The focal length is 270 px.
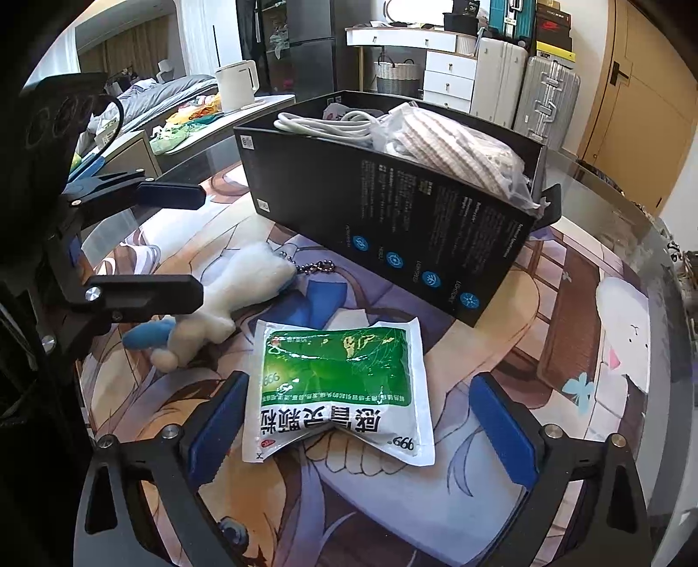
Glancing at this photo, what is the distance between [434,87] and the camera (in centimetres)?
134.2

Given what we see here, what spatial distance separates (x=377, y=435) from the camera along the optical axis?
0.096 meters

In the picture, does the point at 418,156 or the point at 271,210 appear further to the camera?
the point at 271,210

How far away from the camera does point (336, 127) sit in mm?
118

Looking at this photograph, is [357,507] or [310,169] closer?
[357,507]

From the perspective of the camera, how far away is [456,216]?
97 mm

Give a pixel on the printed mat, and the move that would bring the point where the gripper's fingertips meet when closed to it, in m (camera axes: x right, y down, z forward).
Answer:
[545, 348], offset (0.105, -0.010, -0.002)

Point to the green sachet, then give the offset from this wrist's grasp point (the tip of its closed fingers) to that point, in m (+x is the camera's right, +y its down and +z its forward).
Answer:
(338, 388), offset (-0.011, -0.001, -0.024)

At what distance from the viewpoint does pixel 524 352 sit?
0.126m

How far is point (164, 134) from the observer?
568 mm

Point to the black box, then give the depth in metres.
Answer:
(392, 209), 0.114 metres

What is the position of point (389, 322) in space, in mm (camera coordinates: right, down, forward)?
(14, 10, 138)

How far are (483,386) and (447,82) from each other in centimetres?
196.8

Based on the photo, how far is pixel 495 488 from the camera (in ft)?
0.288

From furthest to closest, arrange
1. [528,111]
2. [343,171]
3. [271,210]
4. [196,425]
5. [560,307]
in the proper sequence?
[528,111], [271,210], [560,307], [343,171], [196,425]

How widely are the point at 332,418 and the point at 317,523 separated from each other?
1.95 inches

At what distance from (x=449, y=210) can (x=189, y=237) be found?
19.4 centimetres

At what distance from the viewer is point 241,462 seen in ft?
0.313

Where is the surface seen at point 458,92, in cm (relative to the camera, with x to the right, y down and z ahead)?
(63.5, -138.8, 128.3)

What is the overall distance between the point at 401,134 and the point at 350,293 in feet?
0.286
